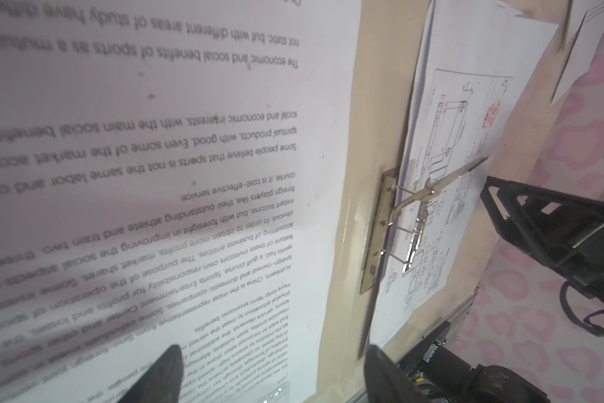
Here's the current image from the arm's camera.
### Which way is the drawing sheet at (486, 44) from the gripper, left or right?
To line up with the drawing sheet at (486, 44), the gripper must shift right.

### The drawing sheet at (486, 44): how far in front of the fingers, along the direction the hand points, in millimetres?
The drawing sheet at (486, 44) lies ahead of the gripper tips, along the gripper axis, by 164 millimetres.

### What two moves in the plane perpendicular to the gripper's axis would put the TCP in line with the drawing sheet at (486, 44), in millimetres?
To center the drawing sheet at (486, 44) on the tool axis, the gripper moves 169 millimetres to the right and 116 millimetres up.

